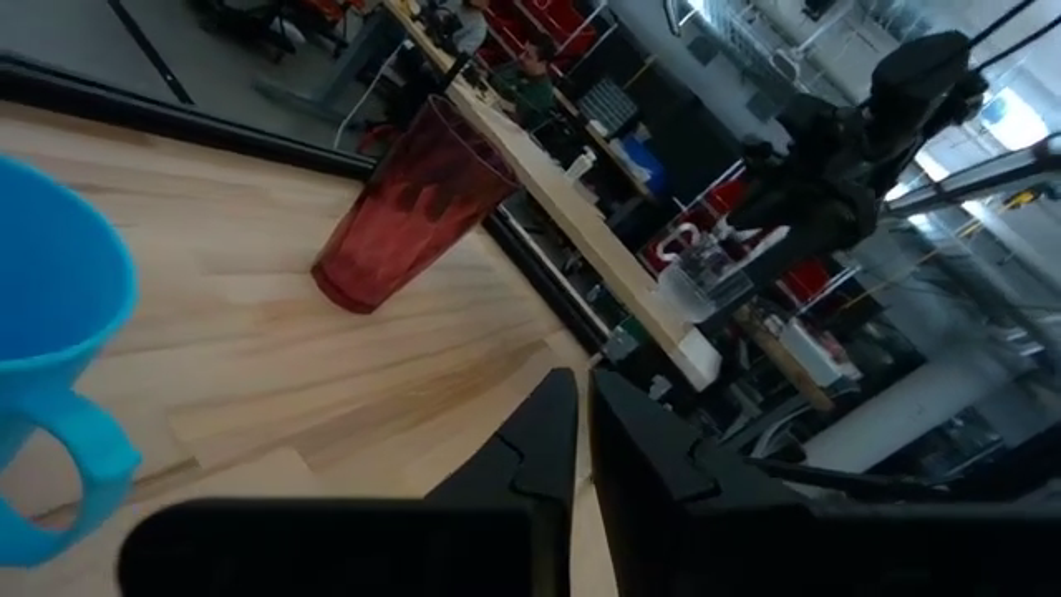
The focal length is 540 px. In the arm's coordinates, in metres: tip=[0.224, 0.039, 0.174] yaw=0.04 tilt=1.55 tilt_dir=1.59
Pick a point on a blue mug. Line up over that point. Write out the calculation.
Blue mug: at (50, 334)
Spot straight below the gripper: below the picture
Gap right in the picture ≈ -0.104 m
Gap up in the picture ≈ 0.068 m
Picture right, in the arm's axes = (cos(yaw), sin(yaw)) = (cos(0.04), sin(0.04)) = (0.999, 0.040)
Picture up, in the arm's axes = (-sin(yaw), cos(yaw)) = (-0.040, 0.999)
Move = gap right × picture right + gap up × picture up = -0.104 × (0.999, 0.040) + 0.068 × (-0.040, 0.999) = (-0.107, 0.064) m
Goal = tip + move = (0.224, 0.039) + (-0.107, 0.064) = (0.117, 0.103) m
Distance to move = √((-0.107)² + 0.064²) = 0.125 m
Lined up to begin with (within 0.02 m)? 0.125 ≥ 0.02, so no
